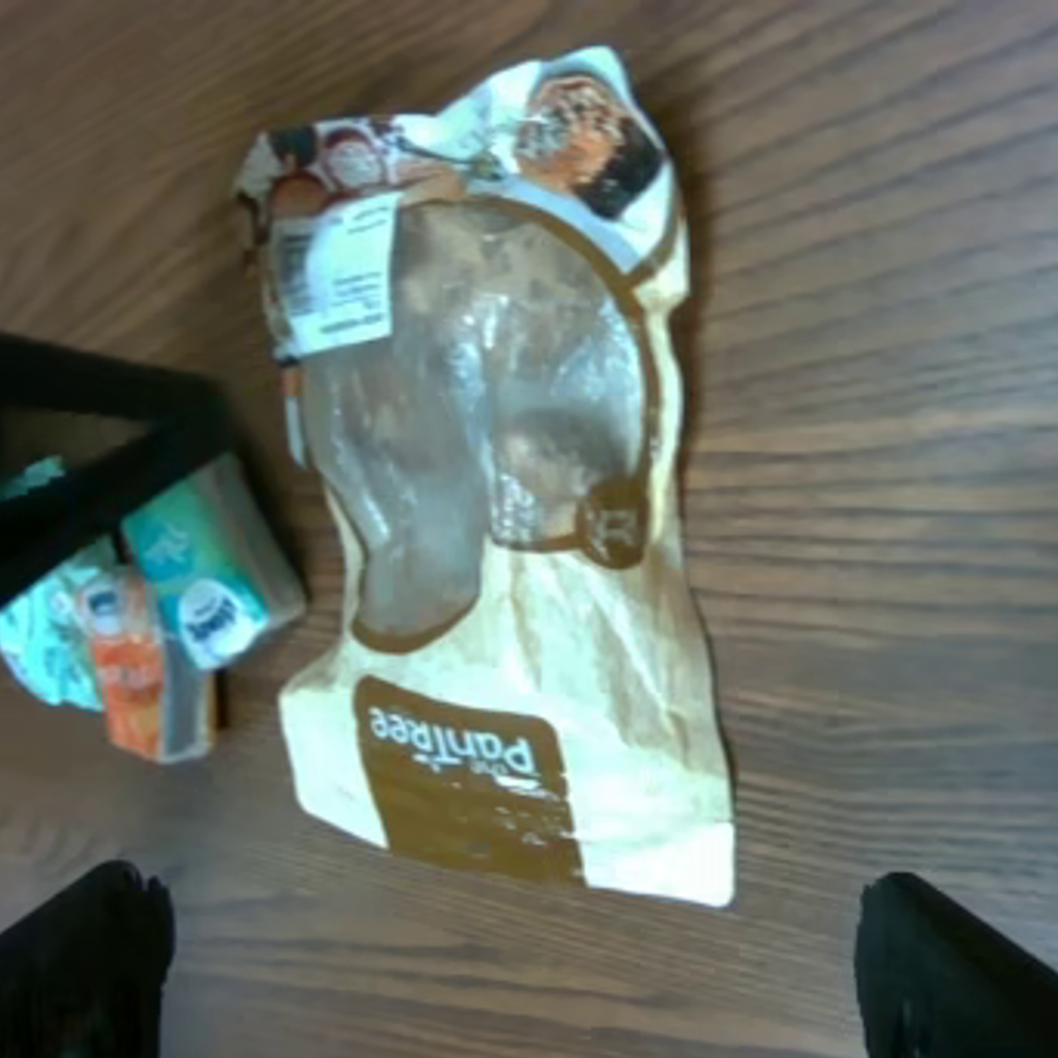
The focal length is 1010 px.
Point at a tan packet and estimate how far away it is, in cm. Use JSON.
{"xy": [468, 230], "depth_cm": 25.2}
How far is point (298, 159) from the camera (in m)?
0.28
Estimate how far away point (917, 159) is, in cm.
21.6
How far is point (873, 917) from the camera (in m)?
0.09
